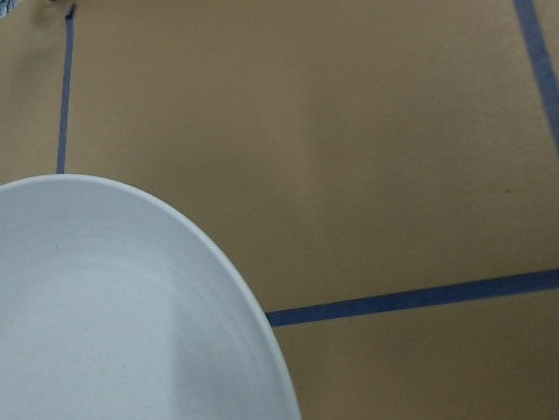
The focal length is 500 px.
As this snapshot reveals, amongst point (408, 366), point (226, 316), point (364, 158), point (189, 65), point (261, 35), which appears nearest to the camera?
point (226, 316)

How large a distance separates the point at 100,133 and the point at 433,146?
0.30 meters

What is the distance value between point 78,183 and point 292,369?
0.18 meters

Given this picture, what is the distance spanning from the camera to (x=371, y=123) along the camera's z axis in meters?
0.33

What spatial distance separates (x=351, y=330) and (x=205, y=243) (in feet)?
0.50

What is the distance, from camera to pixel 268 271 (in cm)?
33.8

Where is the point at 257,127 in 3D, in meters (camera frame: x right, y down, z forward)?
(-0.017, -0.061, 0.375)

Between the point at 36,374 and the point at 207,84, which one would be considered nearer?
the point at 36,374

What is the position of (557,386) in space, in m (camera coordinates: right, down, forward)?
(0.136, 0.086, 0.250)

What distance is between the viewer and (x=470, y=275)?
282 mm

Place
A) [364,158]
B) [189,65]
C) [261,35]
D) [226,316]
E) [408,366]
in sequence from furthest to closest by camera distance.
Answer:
[189,65], [261,35], [364,158], [408,366], [226,316]

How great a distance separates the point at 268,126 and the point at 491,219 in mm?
167

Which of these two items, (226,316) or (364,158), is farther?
(364,158)

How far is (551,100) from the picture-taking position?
0.29 metres

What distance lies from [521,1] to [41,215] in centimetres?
29.7

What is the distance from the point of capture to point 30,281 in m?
0.20

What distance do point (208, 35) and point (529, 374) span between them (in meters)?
0.34

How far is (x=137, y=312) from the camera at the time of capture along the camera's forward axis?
191mm

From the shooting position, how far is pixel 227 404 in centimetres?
17.8

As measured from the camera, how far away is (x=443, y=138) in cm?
31.0

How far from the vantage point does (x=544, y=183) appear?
27.8 cm

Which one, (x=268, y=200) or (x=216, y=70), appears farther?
(x=216, y=70)

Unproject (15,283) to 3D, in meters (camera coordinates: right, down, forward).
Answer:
(-0.110, 0.031, 0.205)
